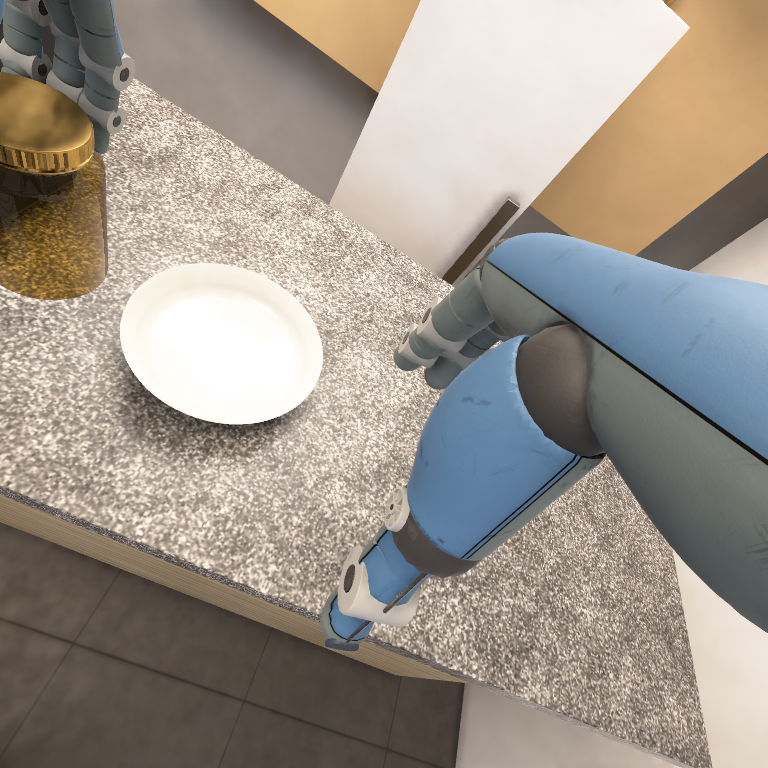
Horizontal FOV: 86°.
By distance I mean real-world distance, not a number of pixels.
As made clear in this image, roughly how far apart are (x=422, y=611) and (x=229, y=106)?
2104mm

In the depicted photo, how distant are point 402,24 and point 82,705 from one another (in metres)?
1.989

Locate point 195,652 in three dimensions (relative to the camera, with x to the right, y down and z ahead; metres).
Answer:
(-0.539, 0.768, 1.178)

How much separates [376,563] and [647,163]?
1542 mm

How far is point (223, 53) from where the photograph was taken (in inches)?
65.42

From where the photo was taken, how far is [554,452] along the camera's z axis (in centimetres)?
11.1

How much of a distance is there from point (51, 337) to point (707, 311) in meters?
0.645

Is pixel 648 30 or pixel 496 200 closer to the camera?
pixel 648 30

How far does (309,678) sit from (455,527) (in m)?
1.456

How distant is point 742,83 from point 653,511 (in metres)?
1.549

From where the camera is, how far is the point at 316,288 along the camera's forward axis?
30.12 inches

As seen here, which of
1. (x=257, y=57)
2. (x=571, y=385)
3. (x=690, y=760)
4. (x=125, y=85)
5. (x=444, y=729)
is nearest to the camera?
(x=571, y=385)

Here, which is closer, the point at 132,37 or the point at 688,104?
the point at 688,104

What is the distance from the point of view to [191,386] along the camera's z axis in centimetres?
55.4

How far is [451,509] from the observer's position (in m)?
0.132

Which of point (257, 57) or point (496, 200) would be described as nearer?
point (496, 200)

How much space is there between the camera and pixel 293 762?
3.813 feet

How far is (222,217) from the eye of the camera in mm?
741

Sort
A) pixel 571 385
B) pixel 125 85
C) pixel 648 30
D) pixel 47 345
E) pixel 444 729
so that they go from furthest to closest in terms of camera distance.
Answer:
pixel 444 729, pixel 648 30, pixel 47 345, pixel 125 85, pixel 571 385

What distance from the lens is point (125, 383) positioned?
0.527 m

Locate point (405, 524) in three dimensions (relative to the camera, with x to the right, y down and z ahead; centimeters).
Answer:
(0.8, 5.1, 14.9)

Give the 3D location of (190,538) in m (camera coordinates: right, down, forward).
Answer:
(-0.224, 0.179, 0.478)

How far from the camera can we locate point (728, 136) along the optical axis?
1.158 m
